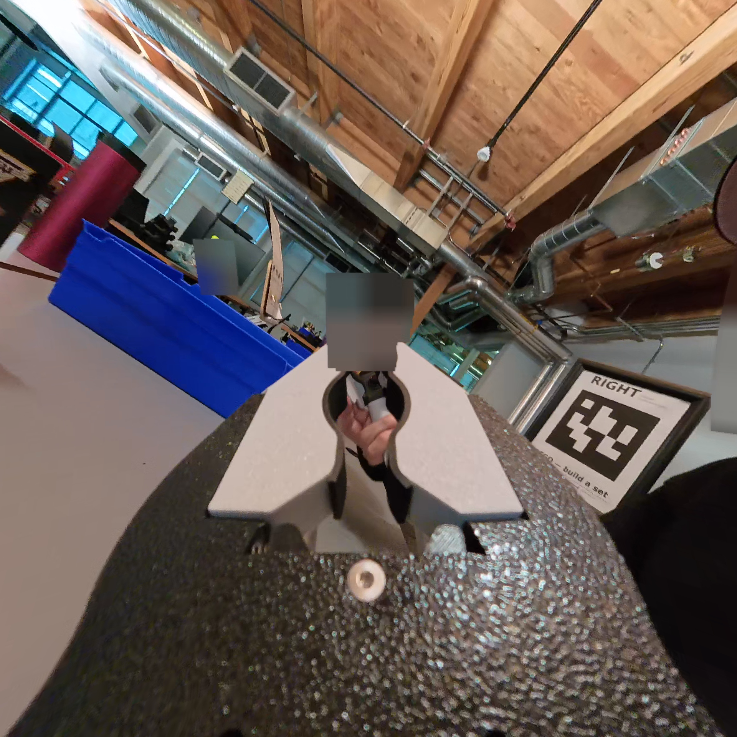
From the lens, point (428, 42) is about 2.6 meters away.
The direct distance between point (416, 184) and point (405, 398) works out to 4.7 meters.
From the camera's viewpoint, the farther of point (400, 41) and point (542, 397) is point (542, 397).
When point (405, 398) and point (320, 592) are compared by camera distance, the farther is point (405, 398).
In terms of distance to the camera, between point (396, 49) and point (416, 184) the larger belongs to point (416, 184).
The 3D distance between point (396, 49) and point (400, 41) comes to 0.1 meters.
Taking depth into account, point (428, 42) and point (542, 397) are 3.7 meters apart.
